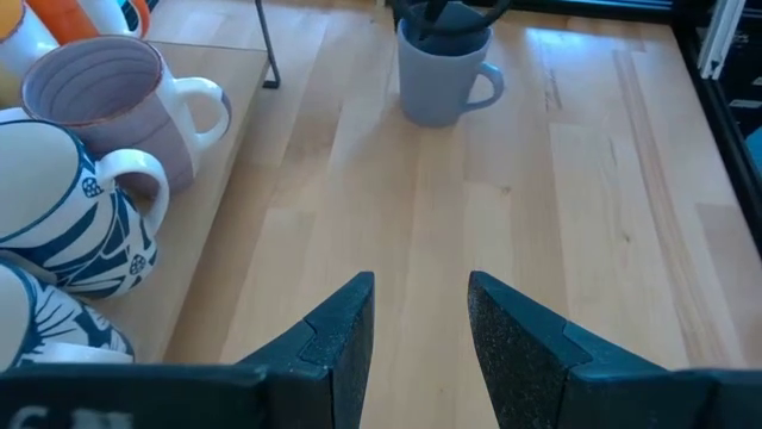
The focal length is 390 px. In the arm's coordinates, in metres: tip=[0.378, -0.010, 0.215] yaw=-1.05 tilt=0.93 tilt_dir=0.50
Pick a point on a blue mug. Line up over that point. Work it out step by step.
Blue mug: pixel (56, 331)
Going straight down, the gripper lands at: (388, 403)
Error right in the picture ≈ -0.164 m
Error up in the picture ≈ 0.010 m
Picture right, in the arm's axes = (cos(yaw), sin(yaw)) = (cos(-1.05), sin(-1.05)) = (0.498, -0.867)
Picture up, in the arm's axes = (-sin(yaw), cos(yaw)) = (0.867, 0.498)
Move = error right × picture right + error up × picture up = -0.164 × (0.498, -0.867) + 0.010 × (0.867, 0.498) = (-0.073, 0.147) m
New position = tip + move = (0.378, -0.010) + (-0.073, 0.147) = (0.305, 0.137) m
Distance to move = √((-0.073)² + 0.147²) = 0.164 m
Lined up already (within 0.02 m)? 0.164 ≥ 0.02, so no
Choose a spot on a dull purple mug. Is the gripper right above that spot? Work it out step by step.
Dull purple mug: pixel (101, 88)
Going straight down, the gripper lands at: (388, 403)
Error right in the picture ≈ -0.218 m
Error up in the picture ≈ 0.190 m
Picture right, in the arm's axes = (cos(yaw), sin(yaw)) = (cos(-1.05), sin(-1.05)) = (0.498, -0.867)
Picture up, in the arm's axes = (-sin(yaw), cos(yaw)) = (0.867, 0.498)
Move = error right × picture right + error up × picture up = -0.218 × (0.498, -0.867) + 0.190 × (0.867, 0.498) = (0.056, 0.284) m
New position = tip + move = (0.378, -0.010) + (0.056, 0.284) = (0.434, 0.274) m
Distance to move = √(0.056² + 0.284²) = 0.289 m
Lined up (within 0.02 m)? 0.289 ≥ 0.02, so no
